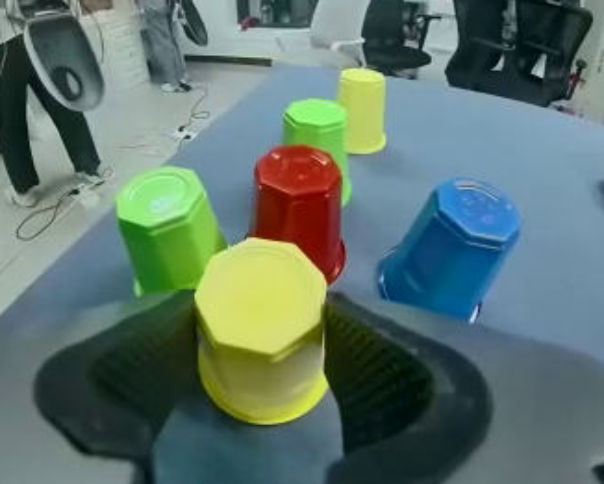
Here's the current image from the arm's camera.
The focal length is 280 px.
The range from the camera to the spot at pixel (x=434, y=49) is 73.5 inches.
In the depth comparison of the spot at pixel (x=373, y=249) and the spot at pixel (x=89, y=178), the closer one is the spot at pixel (x=373, y=249).
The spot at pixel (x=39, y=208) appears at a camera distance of 45.6 inches.
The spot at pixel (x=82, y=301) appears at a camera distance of 6.6 inches.
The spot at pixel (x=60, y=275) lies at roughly 6.9 inches from the camera.
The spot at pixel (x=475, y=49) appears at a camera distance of 45.2 inches.
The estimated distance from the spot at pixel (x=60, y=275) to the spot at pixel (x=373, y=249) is 9.6 inches.
